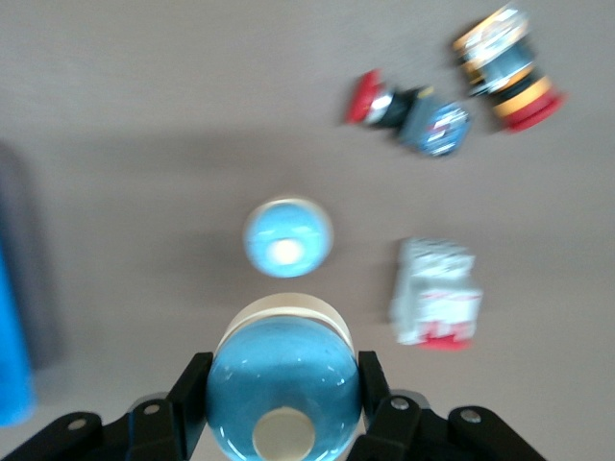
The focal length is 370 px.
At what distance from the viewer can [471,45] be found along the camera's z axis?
0.788ft

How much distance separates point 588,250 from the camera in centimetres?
31.1

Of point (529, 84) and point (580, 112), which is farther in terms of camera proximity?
point (580, 112)

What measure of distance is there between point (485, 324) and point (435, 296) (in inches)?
4.49

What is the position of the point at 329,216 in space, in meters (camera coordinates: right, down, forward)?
(0.016, -0.013, 0.305)

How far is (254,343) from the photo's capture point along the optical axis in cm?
12.7

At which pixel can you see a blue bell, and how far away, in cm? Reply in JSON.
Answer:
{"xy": [283, 378], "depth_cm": 11.9}

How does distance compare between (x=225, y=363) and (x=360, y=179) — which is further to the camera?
(x=360, y=179)

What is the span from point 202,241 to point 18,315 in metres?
0.192

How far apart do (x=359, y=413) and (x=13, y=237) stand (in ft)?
1.083

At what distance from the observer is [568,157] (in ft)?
0.939

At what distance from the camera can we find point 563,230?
0.305 metres

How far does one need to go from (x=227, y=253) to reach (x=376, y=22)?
21.0cm

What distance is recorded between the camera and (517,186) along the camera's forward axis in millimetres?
294

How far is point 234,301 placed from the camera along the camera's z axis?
331 mm

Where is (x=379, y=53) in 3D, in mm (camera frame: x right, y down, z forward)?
(50, -128, 264)

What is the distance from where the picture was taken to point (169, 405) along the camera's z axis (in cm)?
11.3

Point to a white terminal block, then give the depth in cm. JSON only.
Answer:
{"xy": [436, 305], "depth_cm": 25.8}
